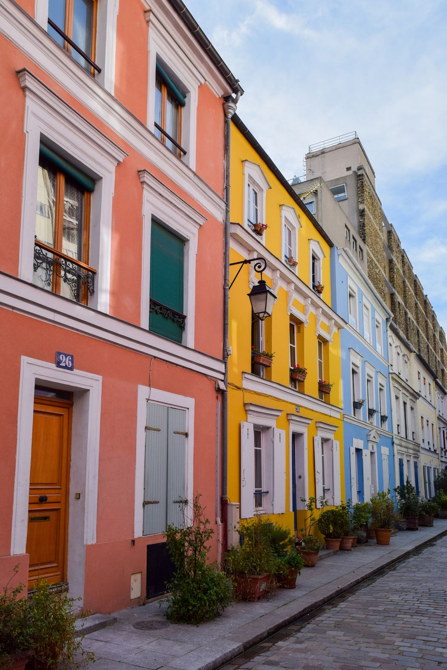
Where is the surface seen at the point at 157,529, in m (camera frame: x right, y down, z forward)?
(-0.91, 2.68, 8.39)

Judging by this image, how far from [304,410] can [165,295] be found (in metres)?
6.78

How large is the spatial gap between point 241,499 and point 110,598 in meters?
4.14

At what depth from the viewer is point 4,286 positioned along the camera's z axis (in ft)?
20.0

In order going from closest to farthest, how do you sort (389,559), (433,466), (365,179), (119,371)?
(119,371) < (389,559) < (365,179) < (433,466)

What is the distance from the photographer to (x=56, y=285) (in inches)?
283

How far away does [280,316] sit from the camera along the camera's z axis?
14.1 m

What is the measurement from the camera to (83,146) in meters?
7.53

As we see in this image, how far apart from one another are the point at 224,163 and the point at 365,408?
41.7 feet

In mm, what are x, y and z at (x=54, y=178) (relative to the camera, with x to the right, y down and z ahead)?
(-2047, -1896, 7395)

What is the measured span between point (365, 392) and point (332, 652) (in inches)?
631

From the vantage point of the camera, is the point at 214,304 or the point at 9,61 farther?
the point at 214,304

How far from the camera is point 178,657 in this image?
5.71 m

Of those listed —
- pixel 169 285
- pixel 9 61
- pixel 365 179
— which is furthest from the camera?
pixel 365 179

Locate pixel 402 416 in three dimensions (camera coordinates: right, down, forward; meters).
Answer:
(8.66, 3.91, 29.48)

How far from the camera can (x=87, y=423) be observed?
722 centimetres

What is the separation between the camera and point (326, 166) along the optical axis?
100 ft

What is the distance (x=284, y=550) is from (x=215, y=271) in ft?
15.8

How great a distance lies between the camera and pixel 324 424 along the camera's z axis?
16.1m

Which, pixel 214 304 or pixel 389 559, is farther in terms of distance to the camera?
pixel 389 559

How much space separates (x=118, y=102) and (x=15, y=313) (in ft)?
11.9

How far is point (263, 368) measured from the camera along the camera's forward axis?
13.0 metres

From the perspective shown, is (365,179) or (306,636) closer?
(306,636)
